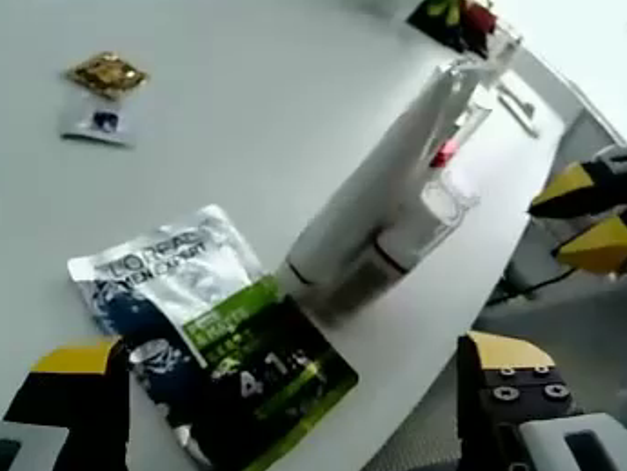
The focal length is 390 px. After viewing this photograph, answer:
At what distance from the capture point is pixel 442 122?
0.506ft

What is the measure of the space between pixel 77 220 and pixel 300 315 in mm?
157

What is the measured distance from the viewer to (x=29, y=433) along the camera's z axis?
0.057 metres

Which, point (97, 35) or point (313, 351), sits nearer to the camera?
point (313, 351)

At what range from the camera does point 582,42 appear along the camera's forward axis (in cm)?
159.5

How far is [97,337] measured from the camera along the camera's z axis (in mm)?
182

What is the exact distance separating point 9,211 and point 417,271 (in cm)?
32.4

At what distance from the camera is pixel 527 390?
78 millimetres

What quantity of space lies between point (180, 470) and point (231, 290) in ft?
0.387

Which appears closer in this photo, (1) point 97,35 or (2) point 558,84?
(1) point 97,35

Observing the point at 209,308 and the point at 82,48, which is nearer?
the point at 209,308

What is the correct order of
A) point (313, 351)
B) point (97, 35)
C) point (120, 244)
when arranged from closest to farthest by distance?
point (120, 244) → point (313, 351) → point (97, 35)

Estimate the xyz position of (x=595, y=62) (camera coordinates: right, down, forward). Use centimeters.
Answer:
(165.6, -88.9, 160.4)

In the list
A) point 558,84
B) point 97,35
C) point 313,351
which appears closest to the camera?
point 313,351

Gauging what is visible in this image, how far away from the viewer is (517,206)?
0.550 m

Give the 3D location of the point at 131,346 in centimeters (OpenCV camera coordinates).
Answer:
(-9.7, 6.4, 18.8)

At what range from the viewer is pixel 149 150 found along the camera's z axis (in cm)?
27.2

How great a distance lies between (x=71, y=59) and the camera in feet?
0.919

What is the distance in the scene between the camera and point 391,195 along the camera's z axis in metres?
0.178

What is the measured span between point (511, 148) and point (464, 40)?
24.03 inches

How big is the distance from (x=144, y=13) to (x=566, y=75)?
2.244 metres

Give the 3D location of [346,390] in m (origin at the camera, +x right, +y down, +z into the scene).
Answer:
(0.023, 0.101, 0.237)

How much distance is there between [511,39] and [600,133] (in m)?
0.560
